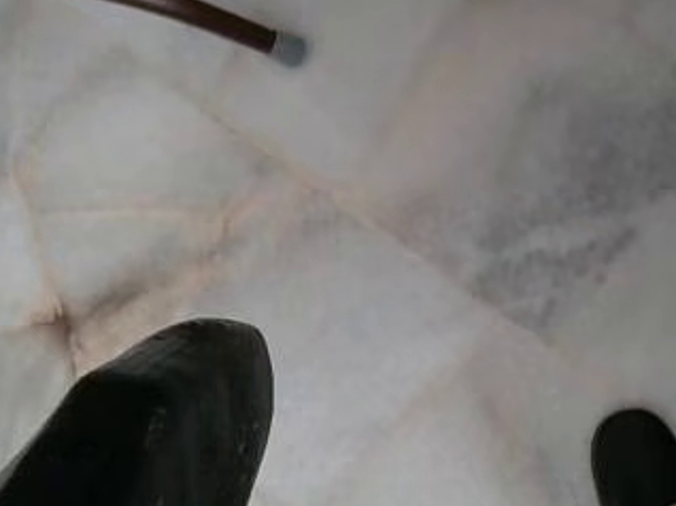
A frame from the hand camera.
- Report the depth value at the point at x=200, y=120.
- ~76.3 cm
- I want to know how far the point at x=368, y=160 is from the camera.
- ~72.0 cm
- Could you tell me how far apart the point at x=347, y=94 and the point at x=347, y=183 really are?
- ~7.6 cm
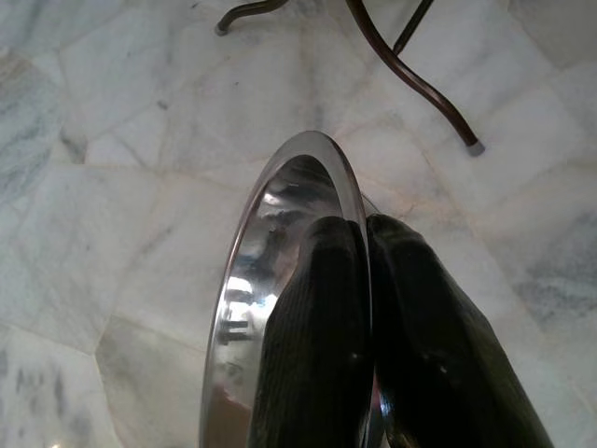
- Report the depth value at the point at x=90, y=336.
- ~77.6 cm
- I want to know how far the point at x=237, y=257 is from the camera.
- ~22.0 cm
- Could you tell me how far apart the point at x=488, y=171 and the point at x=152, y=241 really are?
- ~68.3 cm
